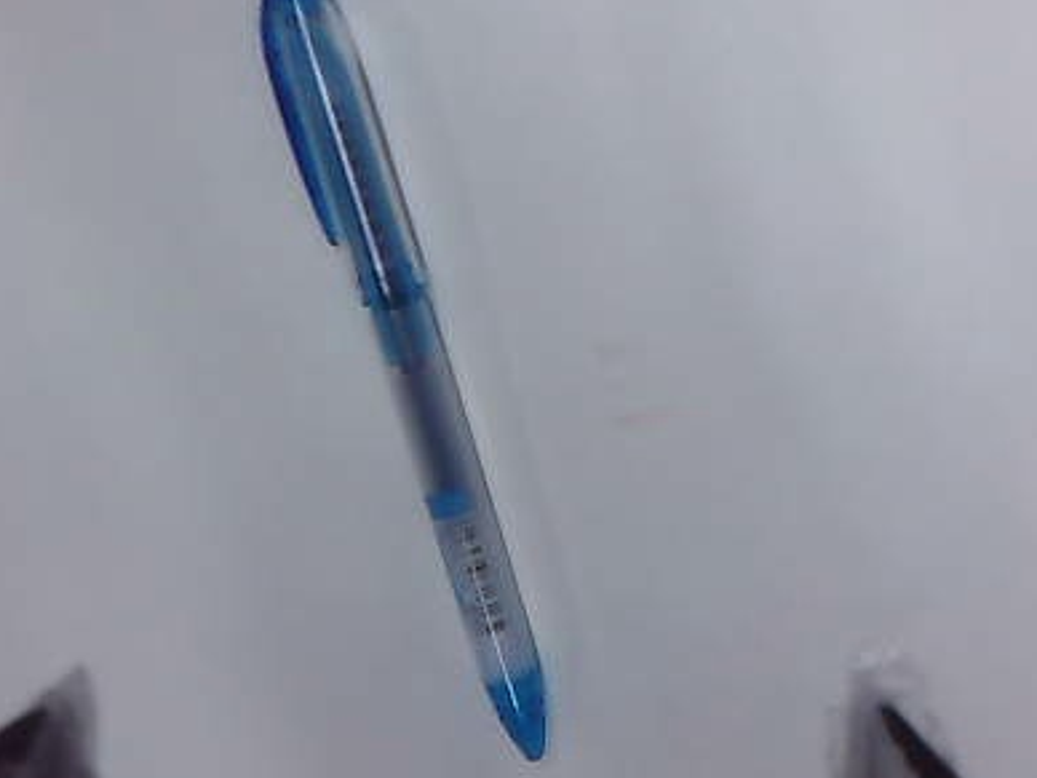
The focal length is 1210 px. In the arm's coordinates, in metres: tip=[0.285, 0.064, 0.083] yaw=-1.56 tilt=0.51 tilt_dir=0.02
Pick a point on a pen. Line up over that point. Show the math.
Pen: pixel (404, 340)
Where the gripper would land: (523, 411)
Gap right in the image: about -0.021 m
Gap up in the image: about 0.014 m
Image right, in the arm's axes = (cos(yaw), sin(yaw)) = (cos(-1.56), sin(-1.56)) = (0.011, -1.000)
Image up, in the arm's axes = (-sin(yaw), cos(yaw)) = (1.000, 0.011)
Move = gap right * image right + gap up * image up = -0.021 * (0.011, -1.000) + 0.014 * (1.000, 0.011) = (0.014, 0.021) m
New position = tip + move = (0.285, 0.064) + (0.014, 0.021) = (0.299, 0.085) m
Distance to move = sqrt(0.014^2 + 0.021^2) = 0.025 m
Lined up before moving (within 0.02 m)? 0.025 >= 0.02, so no
